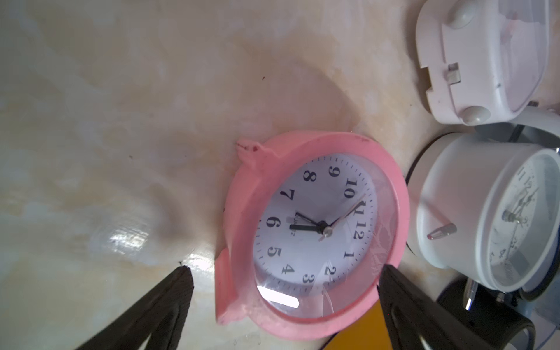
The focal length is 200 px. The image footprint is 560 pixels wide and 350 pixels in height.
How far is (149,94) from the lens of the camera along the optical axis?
9.4 centimetres

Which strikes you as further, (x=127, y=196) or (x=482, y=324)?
(x=482, y=324)

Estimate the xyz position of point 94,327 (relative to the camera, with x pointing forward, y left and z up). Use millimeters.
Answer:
(102, 99, -79)

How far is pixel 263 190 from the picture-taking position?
0.076m

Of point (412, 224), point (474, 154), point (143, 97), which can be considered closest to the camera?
point (143, 97)

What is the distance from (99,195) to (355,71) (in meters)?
0.159

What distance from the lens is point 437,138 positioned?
0.555 feet

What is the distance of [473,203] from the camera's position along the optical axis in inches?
5.01

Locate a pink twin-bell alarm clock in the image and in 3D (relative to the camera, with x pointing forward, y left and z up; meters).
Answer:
[315,230], at (0.103, -0.018, -0.031)

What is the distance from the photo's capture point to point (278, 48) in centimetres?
11.1

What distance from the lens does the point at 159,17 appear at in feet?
0.298

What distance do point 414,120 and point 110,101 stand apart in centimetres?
19.6

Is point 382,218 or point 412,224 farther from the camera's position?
point 412,224

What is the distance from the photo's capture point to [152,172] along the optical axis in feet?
0.328

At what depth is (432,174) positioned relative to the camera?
14.9cm

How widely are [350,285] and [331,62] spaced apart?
125 mm

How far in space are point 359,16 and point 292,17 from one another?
1.85 inches

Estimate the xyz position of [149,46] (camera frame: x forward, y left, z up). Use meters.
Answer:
(0.091, 0.062, 0.053)
